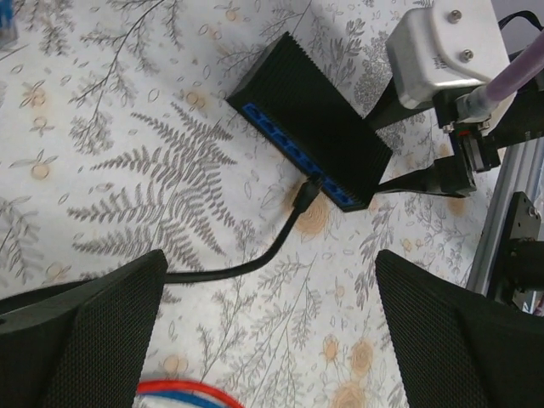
max dimension of the black TP-Link switch @ 286,98 (mm) = 141
range to the black TP-Link switch @ 286,98 (mm) = 269
